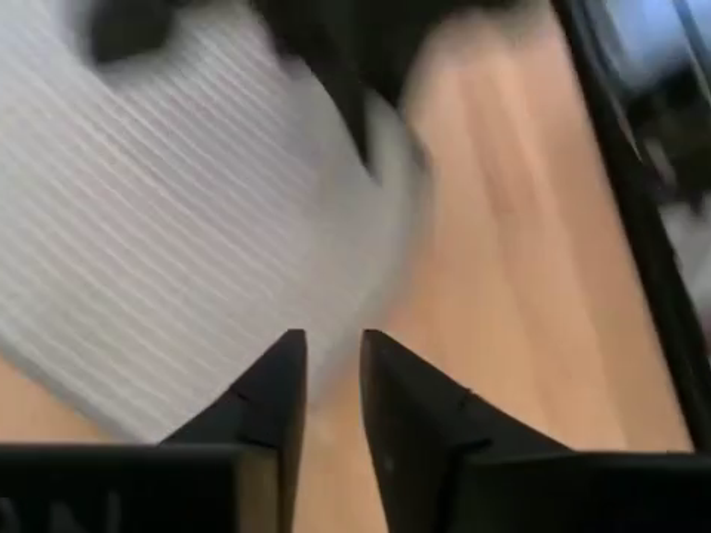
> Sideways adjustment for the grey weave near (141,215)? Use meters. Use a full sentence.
Measured sideways from the fingers, the position of the grey weave near (141,215) is 0.077m left.
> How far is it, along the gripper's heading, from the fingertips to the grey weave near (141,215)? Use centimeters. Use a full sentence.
For the fingertips to be even with the grey weave near (141,215), the arm must advance 11.2cm.
